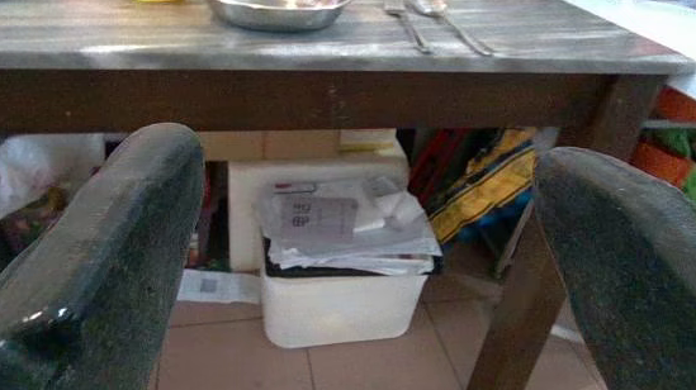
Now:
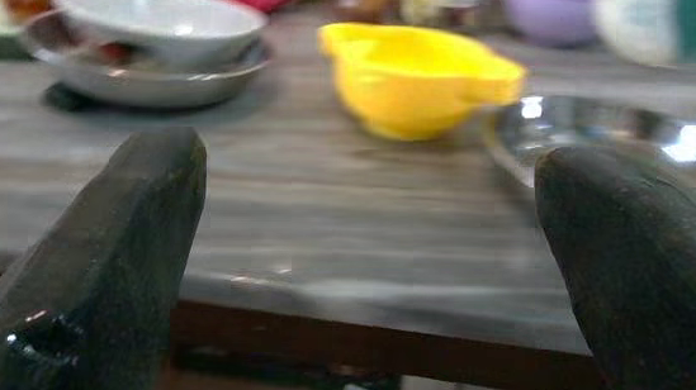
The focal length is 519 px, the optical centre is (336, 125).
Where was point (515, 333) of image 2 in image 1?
[202, 62]
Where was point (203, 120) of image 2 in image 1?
out of view
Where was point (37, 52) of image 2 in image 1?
out of view
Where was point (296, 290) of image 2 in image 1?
[77, 52]
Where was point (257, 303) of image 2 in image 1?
[54, 63]
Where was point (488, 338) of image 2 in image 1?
[189, 67]
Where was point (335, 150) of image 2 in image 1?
[107, 5]
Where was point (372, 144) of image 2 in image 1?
[133, 2]
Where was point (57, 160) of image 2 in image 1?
out of view
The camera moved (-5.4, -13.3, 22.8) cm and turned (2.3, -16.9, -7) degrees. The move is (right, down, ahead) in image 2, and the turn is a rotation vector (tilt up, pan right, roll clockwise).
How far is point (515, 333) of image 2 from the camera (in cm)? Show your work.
Same point in image 1: (202, 62)
Lens distortion: small
With the camera's turn undone = (202, 62) rotated by (-2.3, 16.9, 7) degrees = (365, 79)
Shift in y = 79 - 333 = -254 px
Pixels from centre = 79 - 125 = -46 px
Depth = (focal length × move down - pixels from centre × move ahead) / shift = (519 × (-13.3) - (-46) × 22.8) / (-254) = (-6902.7 - (-1048.8)) / (-254) = -5853.9 / (-254) = 23.0 cm
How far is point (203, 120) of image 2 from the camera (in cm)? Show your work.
Same point in image 1: out of view, so can't triangulate
Estimated depth ≈ 36.5 cm
